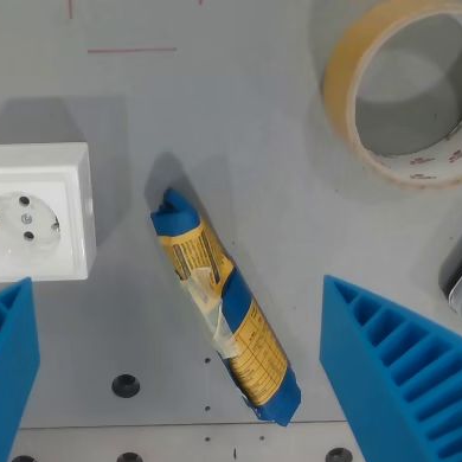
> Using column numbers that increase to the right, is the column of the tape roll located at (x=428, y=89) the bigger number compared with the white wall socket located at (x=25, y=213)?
Yes
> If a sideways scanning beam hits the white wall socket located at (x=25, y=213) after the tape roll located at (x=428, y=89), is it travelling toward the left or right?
Left
